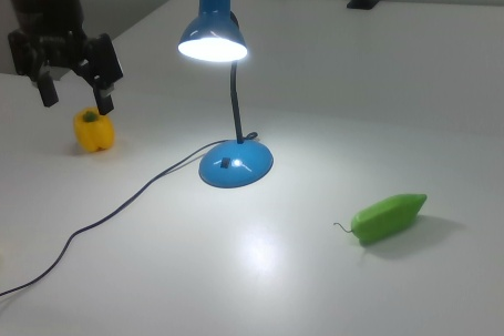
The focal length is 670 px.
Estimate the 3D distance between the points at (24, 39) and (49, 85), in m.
0.07
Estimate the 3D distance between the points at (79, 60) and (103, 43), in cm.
4.3
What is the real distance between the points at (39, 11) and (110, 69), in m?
0.11
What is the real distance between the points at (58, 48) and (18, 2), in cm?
6.9
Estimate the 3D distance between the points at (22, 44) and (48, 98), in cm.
7.6
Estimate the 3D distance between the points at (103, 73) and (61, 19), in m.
0.08
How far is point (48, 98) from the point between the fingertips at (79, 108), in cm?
4.6
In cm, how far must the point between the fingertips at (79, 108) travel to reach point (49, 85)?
5.1
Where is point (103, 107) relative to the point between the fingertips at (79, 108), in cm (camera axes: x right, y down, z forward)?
4.0, 0.0, -3.2
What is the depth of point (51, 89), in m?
0.89
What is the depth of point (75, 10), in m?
0.80
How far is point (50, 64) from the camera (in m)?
0.84
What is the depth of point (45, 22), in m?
0.78
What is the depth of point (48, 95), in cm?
88.5
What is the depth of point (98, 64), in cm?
80.5
